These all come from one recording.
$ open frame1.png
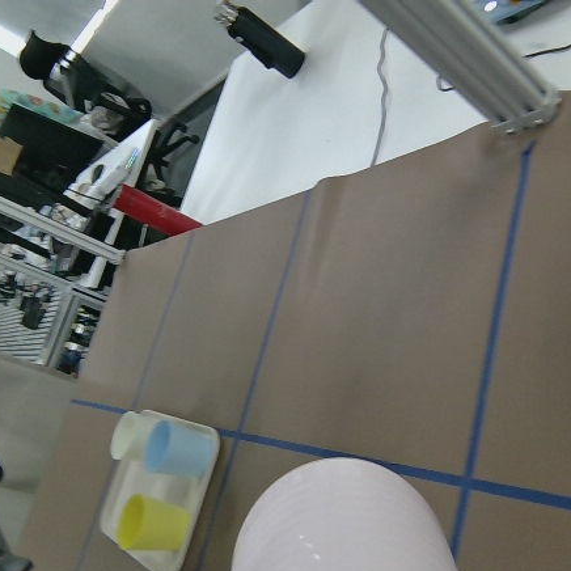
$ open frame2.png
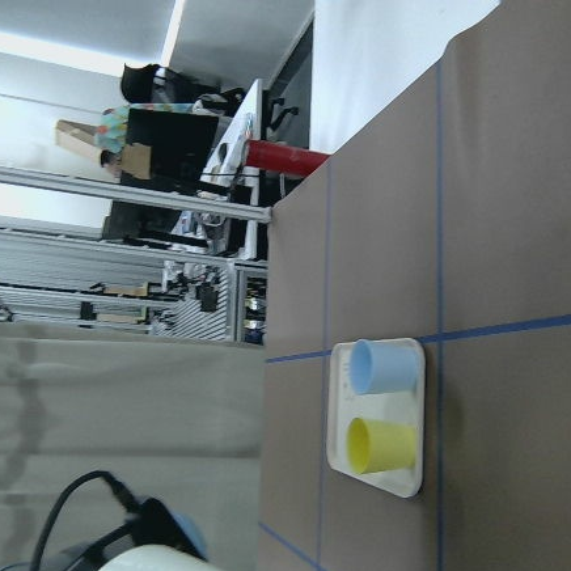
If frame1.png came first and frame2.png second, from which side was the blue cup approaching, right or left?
Left.
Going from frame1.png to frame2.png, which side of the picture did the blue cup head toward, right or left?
Right.
